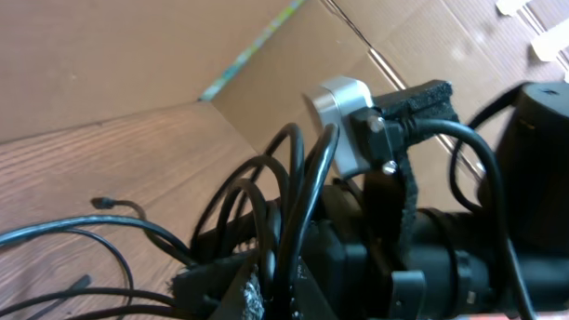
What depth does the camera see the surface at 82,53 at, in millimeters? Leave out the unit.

365

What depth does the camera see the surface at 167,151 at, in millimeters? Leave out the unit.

620

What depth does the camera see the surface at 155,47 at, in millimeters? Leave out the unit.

479

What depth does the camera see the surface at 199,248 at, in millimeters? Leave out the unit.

171

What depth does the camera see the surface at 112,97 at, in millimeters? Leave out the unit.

496

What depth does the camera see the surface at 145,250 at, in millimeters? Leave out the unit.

433

